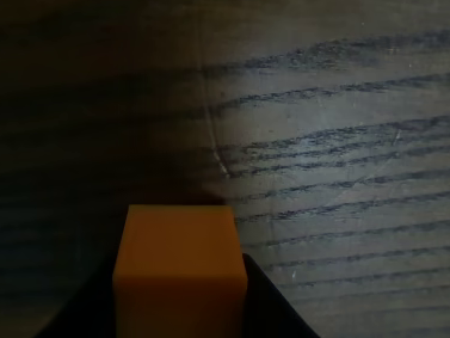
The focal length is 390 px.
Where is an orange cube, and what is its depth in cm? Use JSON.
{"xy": [178, 271], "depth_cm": 7.5}
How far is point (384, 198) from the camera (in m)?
0.101
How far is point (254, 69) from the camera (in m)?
0.088
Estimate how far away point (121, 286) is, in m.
0.074
